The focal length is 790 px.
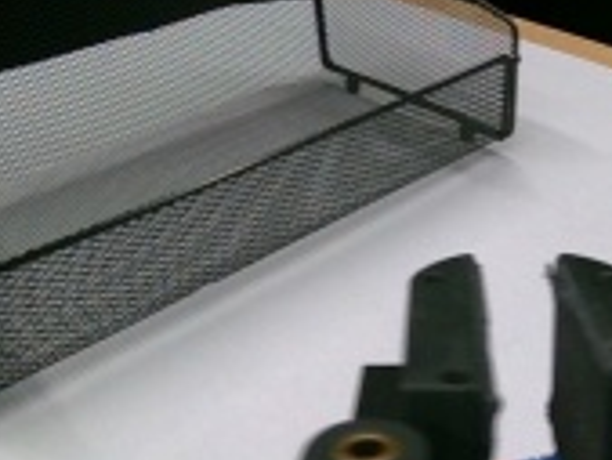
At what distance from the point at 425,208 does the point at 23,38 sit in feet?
0.718

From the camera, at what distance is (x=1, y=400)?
328 mm

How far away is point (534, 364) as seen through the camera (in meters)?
0.303

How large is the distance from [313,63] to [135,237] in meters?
0.244

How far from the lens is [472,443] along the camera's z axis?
0.238 ft

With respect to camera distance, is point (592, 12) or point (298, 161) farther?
point (592, 12)

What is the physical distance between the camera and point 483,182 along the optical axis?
422 mm

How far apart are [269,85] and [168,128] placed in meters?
0.072

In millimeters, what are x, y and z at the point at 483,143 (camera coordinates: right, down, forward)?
(103, -50, 446)

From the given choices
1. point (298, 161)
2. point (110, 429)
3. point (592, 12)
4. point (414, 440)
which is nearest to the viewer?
point (414, 440)

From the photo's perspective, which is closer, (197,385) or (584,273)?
(584,273)

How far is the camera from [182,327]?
0.350 meters

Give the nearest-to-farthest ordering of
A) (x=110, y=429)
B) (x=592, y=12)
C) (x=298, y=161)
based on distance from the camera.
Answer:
(x=110, y=429), (x=298, y=161), (x=592, y=12)

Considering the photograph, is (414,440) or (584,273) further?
(584,273)

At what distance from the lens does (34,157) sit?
0.461m

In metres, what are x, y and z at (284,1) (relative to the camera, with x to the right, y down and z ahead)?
(-0.011, -0.141, 0.502)

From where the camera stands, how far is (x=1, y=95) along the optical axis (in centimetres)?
43.5

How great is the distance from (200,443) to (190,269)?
0.091 meters

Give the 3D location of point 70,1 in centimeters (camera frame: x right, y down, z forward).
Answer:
(-11.7, -11.6, 43.4)

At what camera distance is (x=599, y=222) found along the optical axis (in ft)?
1.240

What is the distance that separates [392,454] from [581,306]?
0.104 ft

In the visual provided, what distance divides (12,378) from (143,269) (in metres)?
0.065

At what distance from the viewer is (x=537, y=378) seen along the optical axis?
0.973ft
